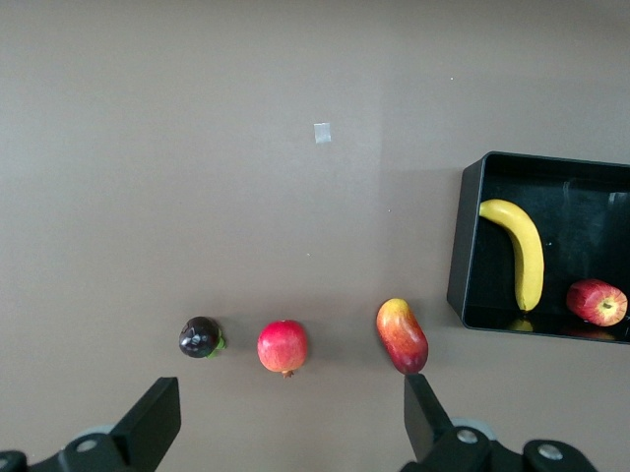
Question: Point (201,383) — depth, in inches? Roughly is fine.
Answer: Point (201,383) sits about 25 inches away.

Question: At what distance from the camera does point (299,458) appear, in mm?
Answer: Roughly 645 millimeters from the viewpoint.

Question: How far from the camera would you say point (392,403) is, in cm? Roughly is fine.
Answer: Around 63 centimeters.

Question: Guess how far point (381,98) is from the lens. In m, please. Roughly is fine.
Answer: It's 0.59 meters away.

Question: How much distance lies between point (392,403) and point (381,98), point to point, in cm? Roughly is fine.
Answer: Straight line: 49 centimeters.

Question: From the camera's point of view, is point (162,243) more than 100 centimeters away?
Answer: no

